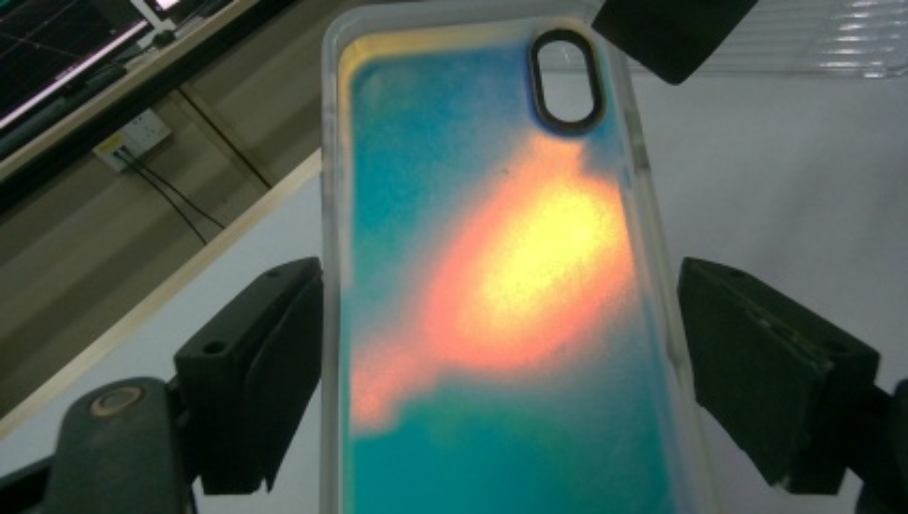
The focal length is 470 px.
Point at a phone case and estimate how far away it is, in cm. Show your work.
Pixel: (506, 407)
Edges: (326, 258), (662, 258)
Span in pixels = 662 - 326 = 336 px
Physical span ~ 6.4 cm
Depth = focal length * physical span / span in pixels = 470 * 6.4 / 336 = 9.0 cm
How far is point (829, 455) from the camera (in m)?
0.063
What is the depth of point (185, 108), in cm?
126.6
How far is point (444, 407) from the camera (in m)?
0.082
